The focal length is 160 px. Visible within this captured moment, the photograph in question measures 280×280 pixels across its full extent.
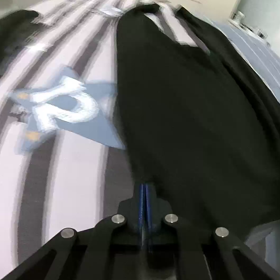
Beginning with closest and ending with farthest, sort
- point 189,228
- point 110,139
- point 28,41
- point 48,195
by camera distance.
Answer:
point 189,228
point 48,195
point 110,139
point 28,41

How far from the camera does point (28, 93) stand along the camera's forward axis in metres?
0.254

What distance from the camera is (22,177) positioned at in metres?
0.179

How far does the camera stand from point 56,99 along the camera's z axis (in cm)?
25.5

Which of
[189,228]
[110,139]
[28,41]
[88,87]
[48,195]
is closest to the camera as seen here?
[189,228]

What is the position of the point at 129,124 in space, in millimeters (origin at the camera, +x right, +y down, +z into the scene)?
(-16, -22, 233)

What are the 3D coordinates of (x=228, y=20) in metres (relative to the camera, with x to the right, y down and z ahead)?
(0.929, -1.275, 1.192)

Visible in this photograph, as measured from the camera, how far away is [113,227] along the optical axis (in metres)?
0.068

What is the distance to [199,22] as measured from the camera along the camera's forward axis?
512 millimetres

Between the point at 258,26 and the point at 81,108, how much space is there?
209.1 centimetres

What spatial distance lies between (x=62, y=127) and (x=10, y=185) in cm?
12.0

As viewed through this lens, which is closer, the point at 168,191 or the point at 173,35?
the point at 168,191

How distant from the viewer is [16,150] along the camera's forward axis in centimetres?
19.7

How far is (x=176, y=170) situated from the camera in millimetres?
200

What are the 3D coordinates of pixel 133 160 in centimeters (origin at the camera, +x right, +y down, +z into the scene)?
(-0.9, 2.6, 21.1)

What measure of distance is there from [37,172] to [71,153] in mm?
56

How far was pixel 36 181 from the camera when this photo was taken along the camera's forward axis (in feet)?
0.593

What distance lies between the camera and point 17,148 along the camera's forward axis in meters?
0.199

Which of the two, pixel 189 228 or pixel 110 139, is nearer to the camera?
pixel 189 228

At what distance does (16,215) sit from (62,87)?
233 millimetres

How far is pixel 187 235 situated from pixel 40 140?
0.232 m

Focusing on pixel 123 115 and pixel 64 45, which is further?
pixel 64 45

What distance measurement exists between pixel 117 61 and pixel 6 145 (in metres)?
0.268
